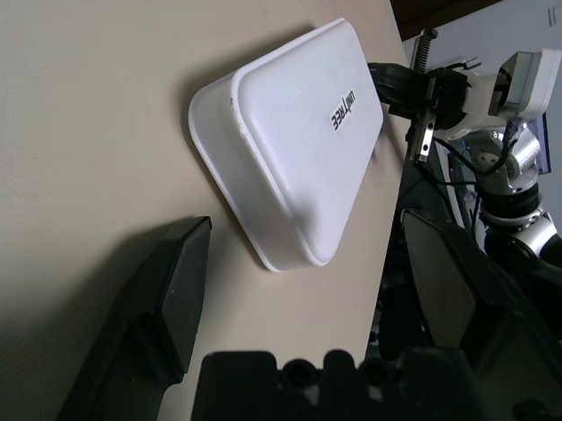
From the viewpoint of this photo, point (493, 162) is 41.1 cm away.
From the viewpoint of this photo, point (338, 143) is 20.0 cm away.
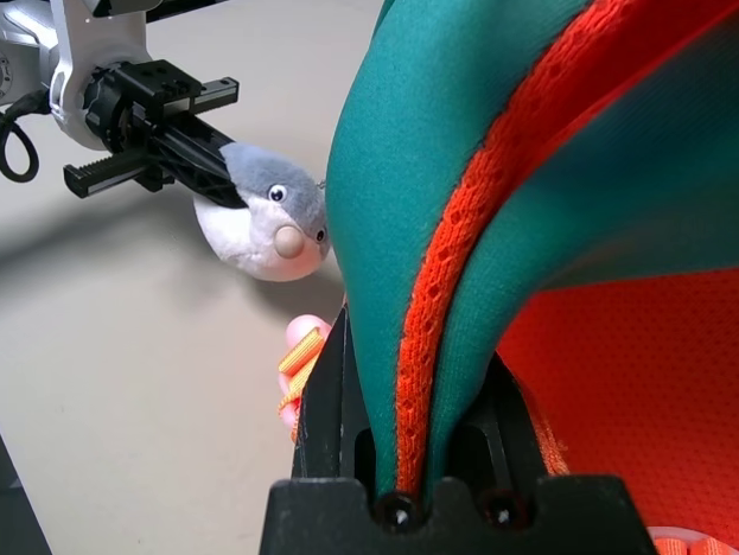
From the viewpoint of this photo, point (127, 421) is 24.9 cm away.
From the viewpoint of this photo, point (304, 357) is 19.1 cm away.
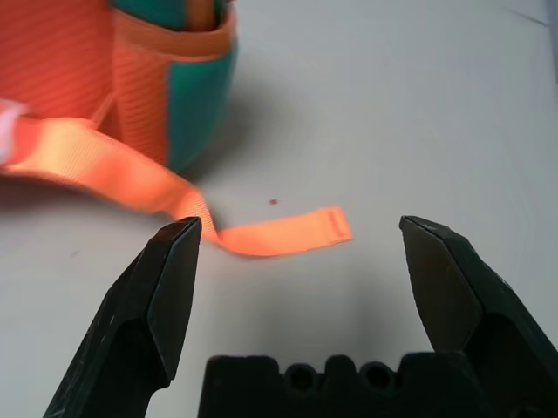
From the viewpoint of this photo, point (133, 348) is 7.5 cm away.
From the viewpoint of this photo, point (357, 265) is 22.4 cm away.
